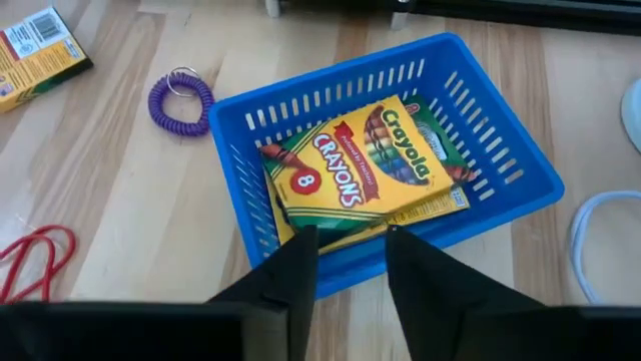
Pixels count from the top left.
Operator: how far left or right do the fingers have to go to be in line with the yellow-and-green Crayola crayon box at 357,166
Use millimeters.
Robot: 11 millimetres to the right
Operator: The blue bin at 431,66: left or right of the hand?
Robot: right
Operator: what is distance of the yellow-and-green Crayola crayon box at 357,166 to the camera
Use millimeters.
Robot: 194 millimetres
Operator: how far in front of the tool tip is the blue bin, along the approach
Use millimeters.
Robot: 122 millimetres
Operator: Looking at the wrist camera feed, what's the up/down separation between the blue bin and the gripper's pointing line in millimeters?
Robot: 52 millimetres up
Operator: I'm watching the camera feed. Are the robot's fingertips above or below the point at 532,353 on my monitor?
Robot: above
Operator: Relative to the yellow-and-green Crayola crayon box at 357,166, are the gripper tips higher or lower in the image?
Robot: lower
